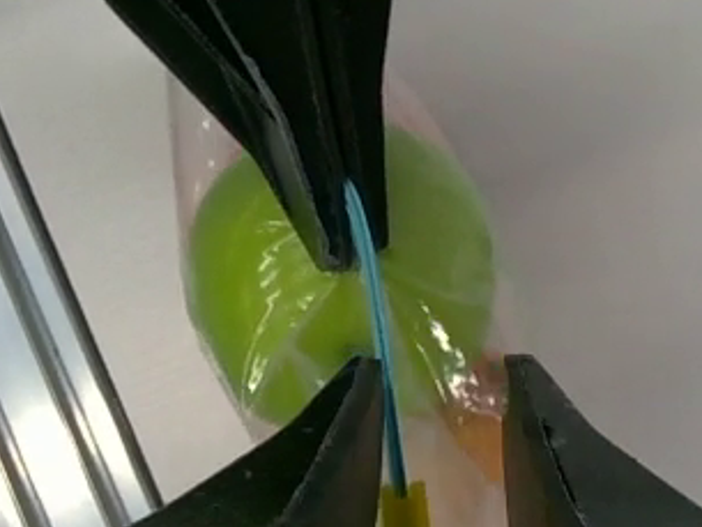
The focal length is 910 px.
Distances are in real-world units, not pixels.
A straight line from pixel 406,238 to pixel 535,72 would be 9 inches long.
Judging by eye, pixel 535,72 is 16 inches from the camera.
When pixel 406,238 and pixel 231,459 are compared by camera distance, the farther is pixel 231,459.
